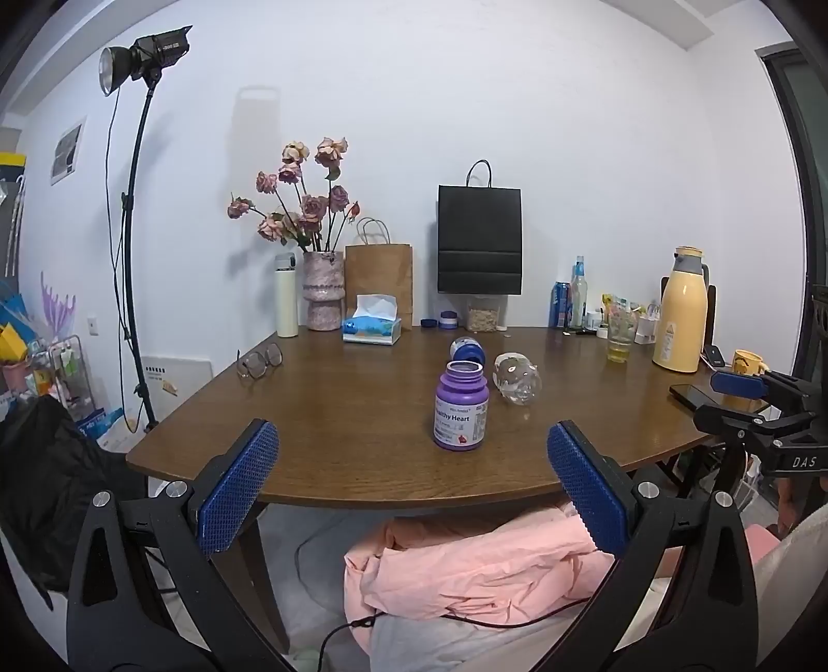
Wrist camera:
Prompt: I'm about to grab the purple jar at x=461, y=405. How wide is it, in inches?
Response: Maybe 2.4 inches.

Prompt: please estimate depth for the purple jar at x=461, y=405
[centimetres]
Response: It's roughly 34.5 centimetres from the lens.

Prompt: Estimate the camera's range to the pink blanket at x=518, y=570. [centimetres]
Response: Depth: 24.2 centimetres.

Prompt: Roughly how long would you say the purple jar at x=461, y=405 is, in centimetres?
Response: Roughly 10.7 centimetres at its longest.

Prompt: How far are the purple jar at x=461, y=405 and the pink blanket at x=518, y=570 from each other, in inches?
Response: Around 7.8 inches, point to point.

